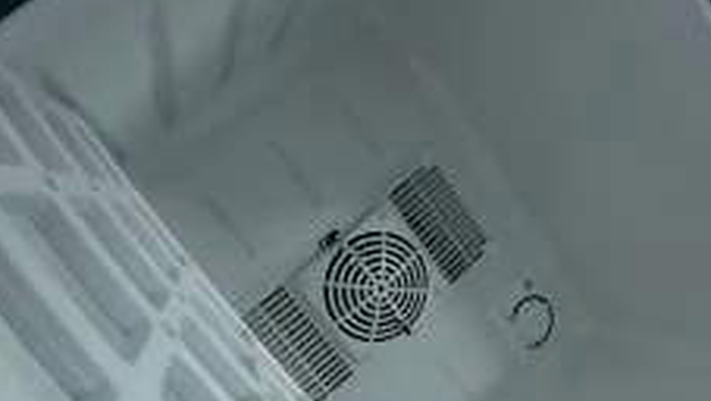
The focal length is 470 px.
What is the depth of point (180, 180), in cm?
31.6
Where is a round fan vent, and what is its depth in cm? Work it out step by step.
Pixel: (374, 286)
Edge pixels: (374, 230), (374, 343)
Size in pixels = 343 − 230 = 113 px
Physical size ≈ 8.4 cm
Depth = focal length × physical size / size in pixels = 470 × 8.4 / 113 = 34.9 cm
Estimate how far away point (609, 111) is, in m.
0.234
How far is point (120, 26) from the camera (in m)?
0.135
